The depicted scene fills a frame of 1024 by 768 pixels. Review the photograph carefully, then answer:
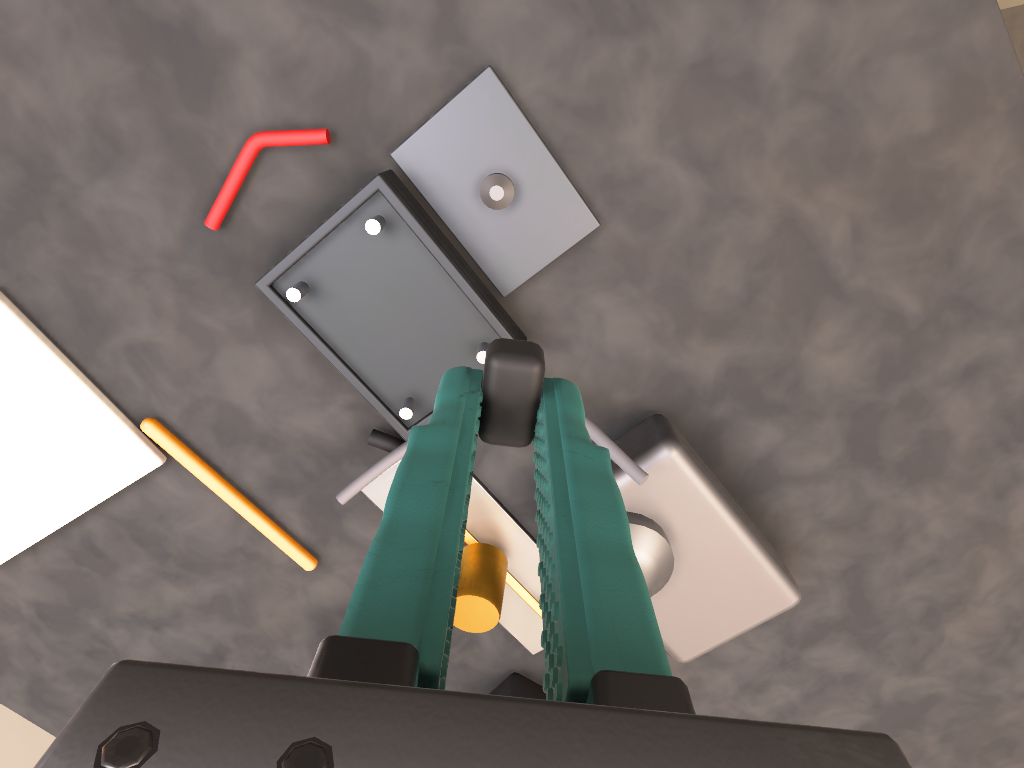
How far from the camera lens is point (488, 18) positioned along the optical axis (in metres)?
0.371

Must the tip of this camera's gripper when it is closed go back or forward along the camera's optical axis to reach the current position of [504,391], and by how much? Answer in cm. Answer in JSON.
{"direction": "back", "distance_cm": 1.8}

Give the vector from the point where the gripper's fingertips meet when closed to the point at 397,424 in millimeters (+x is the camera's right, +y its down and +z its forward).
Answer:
(-88, 27, 279)

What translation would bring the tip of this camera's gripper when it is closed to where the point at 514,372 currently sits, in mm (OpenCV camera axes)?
(2, -7, -20)

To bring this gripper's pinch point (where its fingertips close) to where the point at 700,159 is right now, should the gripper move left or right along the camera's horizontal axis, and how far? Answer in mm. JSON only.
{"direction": "right", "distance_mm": 133}

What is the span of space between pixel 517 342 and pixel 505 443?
0.028 metres

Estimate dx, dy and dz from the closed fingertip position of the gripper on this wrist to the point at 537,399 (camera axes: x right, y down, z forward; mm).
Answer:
(8, 0, -16)

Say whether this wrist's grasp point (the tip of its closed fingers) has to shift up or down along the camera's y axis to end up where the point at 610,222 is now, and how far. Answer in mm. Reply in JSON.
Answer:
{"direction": "up", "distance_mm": 122}

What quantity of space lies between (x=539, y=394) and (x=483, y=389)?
0.015 metres

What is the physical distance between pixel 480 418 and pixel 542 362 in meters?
0.023

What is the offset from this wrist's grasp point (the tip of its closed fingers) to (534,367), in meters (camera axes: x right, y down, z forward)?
(0.007, -0.009, -0.020)

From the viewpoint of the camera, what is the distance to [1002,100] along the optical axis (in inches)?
15.22

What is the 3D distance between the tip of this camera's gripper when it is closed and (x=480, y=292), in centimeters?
25.6

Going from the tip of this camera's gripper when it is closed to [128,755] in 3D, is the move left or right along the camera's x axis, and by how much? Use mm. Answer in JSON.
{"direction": "left", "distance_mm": 32}

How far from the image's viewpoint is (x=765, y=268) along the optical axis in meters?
0.435

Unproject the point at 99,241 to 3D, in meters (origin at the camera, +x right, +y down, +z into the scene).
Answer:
(-0.308, -0.106, 0.432)

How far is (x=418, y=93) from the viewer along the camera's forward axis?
389 mm

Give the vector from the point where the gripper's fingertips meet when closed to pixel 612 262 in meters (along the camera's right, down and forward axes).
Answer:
(0.076, -0.096, 0.266)

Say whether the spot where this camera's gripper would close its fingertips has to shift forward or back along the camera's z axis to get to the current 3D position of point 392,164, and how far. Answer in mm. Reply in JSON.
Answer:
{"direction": "forward", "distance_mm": 239}

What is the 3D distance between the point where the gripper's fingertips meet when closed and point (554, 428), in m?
0.034
